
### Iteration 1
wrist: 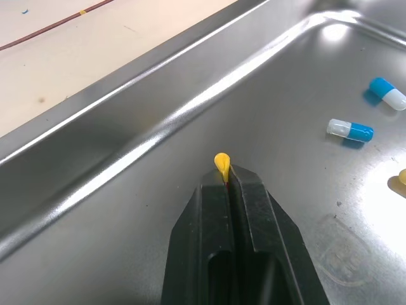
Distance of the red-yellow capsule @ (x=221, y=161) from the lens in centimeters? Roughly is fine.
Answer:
Around 10 cm.

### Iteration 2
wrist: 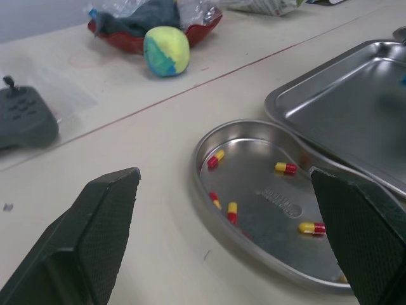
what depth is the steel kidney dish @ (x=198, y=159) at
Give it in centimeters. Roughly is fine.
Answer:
Around 22 cm.
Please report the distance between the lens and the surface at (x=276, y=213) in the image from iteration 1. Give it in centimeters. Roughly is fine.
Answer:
Around 7 cm.
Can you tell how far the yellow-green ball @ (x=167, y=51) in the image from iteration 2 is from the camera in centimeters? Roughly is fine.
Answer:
Around 34 cm.
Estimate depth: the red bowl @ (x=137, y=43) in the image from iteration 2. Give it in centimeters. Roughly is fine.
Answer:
Around 39 cm.
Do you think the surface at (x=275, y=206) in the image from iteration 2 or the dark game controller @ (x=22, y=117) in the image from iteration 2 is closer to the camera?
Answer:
The surface at (x=275, y=206) in the image from iteration 2.
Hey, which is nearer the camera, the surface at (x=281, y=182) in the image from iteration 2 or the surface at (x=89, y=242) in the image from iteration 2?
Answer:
The surface at (x=89, y=242) in the image from iteration 2.
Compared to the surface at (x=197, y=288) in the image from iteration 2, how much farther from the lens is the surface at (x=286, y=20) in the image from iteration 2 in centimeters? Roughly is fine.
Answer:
Around 38 cm.
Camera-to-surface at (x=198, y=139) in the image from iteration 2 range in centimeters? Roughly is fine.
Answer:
Around 27 cm.
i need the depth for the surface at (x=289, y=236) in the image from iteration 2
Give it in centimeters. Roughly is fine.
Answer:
Around 19 cm.
